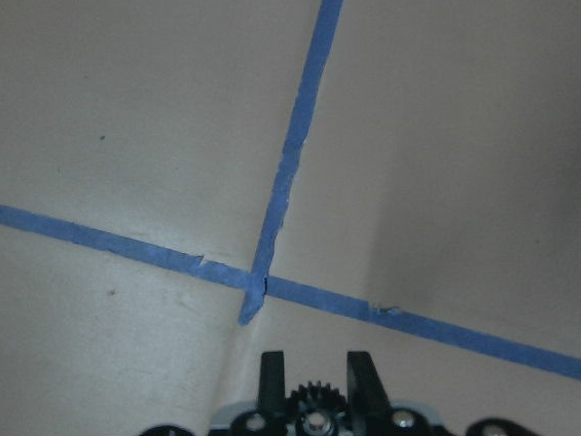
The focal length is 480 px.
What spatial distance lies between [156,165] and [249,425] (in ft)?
0.508

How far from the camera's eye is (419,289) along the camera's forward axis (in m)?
0.233

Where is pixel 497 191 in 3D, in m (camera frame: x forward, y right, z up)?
(0.228, 0.098, 0.012)

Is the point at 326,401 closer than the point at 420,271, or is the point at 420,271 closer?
the point at 326,401

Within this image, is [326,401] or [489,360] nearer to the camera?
[326,401]

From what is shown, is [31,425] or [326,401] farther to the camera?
[31,425]

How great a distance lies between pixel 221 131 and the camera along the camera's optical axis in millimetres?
233

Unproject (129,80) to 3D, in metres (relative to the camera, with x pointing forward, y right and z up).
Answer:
(0.234, -0.080, 0.068)

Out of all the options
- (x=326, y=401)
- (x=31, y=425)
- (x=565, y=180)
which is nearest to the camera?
(x=326, y=401)

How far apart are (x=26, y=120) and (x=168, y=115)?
0.241 ft

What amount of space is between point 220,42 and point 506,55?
0.135 meters

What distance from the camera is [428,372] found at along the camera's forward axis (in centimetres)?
23.5

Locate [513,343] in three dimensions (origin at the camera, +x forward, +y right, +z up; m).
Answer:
(0.232, 0.107, -0.060)

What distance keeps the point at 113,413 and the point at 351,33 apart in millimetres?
224

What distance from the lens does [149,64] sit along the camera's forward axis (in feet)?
0.764

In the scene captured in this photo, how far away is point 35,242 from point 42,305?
33 mm

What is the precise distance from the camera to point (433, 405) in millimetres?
235

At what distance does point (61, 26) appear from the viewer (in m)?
0.234

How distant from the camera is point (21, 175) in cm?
24.0

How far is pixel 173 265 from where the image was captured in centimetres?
23.8

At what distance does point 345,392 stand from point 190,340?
3.17 inches

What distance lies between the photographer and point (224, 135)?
233mm

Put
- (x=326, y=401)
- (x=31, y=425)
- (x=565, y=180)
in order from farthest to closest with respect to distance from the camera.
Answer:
(x=31, y=425) > (x=565, y=180) > (x=326, y=401)
